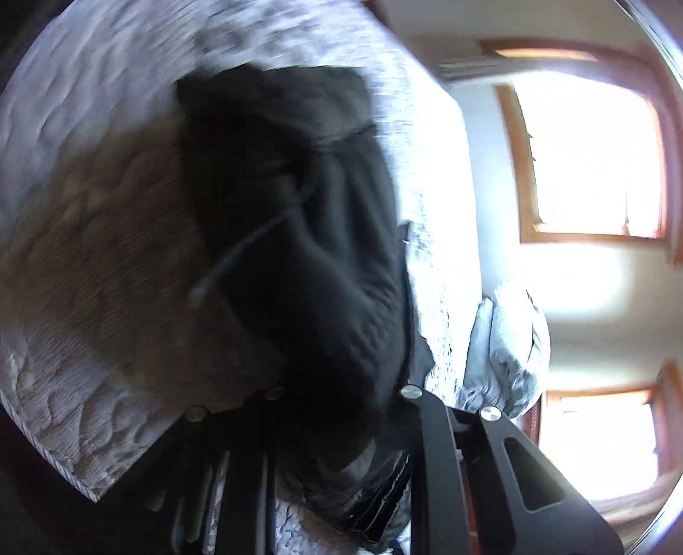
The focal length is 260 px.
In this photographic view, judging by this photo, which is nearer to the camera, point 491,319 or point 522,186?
point 491,319

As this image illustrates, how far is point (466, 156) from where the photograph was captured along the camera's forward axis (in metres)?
1.123

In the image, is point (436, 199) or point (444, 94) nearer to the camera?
point (436, 199)

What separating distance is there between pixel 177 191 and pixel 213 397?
0.326 ft

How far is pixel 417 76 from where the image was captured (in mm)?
500

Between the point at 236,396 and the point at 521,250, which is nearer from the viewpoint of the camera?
the point at 236,396

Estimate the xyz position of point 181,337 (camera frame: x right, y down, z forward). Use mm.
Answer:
(-72, 25, 99)

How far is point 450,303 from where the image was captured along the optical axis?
655 mm

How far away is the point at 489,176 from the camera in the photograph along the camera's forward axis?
157.6 centimetres

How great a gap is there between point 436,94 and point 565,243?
154.2cm

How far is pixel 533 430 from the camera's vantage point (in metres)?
1.213

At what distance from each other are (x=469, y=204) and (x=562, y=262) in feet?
3.735

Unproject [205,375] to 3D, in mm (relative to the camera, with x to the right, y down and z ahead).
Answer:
(-66, 45, 109)

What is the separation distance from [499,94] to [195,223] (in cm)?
210.7

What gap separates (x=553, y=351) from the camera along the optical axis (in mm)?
1690

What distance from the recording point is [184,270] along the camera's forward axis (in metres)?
0.101

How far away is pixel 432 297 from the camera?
47.4 cm
